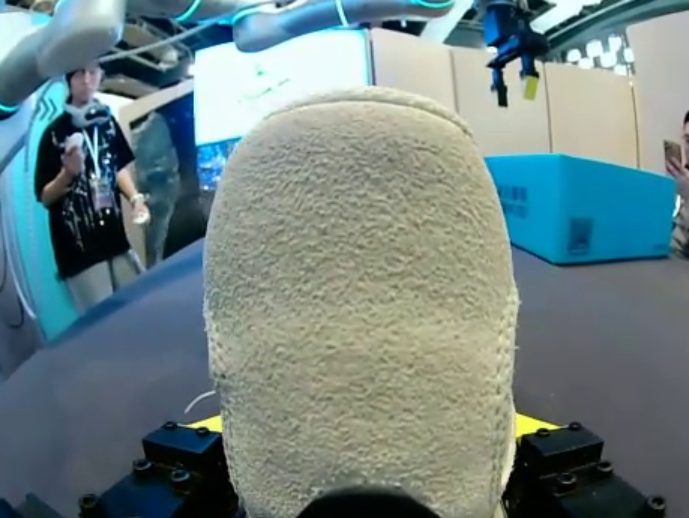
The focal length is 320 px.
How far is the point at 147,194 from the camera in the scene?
6.955 feet

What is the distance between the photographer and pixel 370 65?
167.8 centimetres

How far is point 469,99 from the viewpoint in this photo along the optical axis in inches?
77.49

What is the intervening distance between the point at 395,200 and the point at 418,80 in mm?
2197

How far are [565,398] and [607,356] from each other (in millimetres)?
63

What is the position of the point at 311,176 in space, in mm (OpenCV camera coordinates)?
(-6, -14, 52)

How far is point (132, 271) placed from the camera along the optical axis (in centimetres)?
109.3

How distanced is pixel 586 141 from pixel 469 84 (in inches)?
41.70

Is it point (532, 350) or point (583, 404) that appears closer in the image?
point (583, 404)

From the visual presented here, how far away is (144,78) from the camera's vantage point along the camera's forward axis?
6.551 feet

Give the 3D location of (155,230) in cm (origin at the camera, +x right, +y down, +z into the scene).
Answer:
(-148.7, -26.0, 216.5)

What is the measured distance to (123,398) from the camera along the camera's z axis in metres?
0.162

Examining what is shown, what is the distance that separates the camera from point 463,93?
1957 millimetres

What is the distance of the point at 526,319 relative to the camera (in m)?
0.219

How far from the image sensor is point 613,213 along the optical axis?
12.31 inches

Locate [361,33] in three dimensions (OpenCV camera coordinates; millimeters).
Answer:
(61, -1365, 1553)

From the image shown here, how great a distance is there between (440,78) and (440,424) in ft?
7.706

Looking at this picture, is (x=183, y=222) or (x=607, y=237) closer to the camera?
(x=607, y=237)

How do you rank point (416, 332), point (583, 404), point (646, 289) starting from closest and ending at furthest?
point (416, 332) → point (583, 404) → point (646, 289)

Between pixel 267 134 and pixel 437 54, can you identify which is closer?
pixel 267 134

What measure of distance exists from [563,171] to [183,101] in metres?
2.466

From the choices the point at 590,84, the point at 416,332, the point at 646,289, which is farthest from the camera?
the point at 590,84
